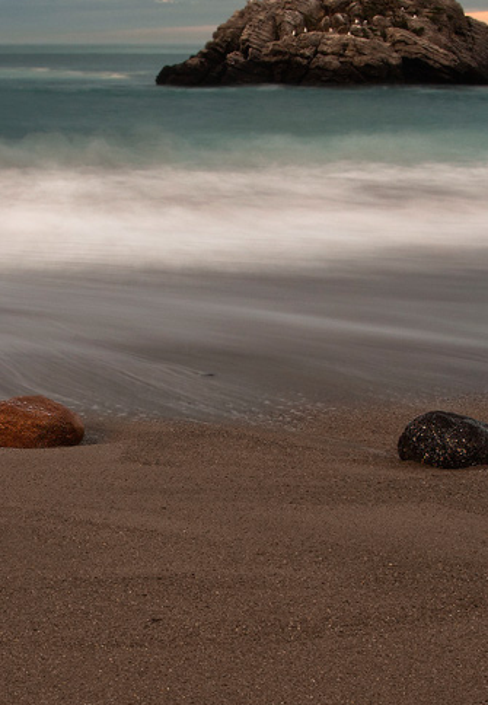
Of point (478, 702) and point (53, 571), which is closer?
point (478, 702)

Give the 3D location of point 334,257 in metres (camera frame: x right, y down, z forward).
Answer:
(0.77, -0.82, 9.69)

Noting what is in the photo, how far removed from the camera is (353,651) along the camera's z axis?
8.17 ft

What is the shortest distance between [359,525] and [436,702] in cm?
100

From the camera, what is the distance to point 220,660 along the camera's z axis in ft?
7.94

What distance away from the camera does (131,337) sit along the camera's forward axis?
6.45m

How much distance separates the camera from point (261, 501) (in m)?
3.48

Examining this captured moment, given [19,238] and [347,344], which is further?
[19,238]

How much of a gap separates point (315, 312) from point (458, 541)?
416 centimetres

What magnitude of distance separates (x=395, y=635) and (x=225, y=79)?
58.9 m

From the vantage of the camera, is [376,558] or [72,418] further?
[72,418]

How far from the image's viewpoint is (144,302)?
7.46 metres

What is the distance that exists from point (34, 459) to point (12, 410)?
420 millimetres

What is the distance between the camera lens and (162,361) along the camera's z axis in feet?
19.4

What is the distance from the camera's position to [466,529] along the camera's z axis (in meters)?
3.25

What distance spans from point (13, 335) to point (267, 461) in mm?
2955

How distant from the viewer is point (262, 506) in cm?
343

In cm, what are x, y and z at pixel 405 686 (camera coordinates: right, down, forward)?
(35, 72, 235)

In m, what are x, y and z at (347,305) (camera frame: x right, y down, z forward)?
(0.70, -0.32, 7.59)

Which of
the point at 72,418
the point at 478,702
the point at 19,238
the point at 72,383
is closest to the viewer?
the point at 478,702

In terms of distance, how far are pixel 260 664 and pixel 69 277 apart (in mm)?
6282

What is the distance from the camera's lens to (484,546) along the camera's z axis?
312 centimetres

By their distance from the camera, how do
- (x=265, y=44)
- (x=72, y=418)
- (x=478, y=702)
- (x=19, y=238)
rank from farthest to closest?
(x=265, y=44)
(x=19, y=238)
(x=72, y=418)
(x=478, y=702)
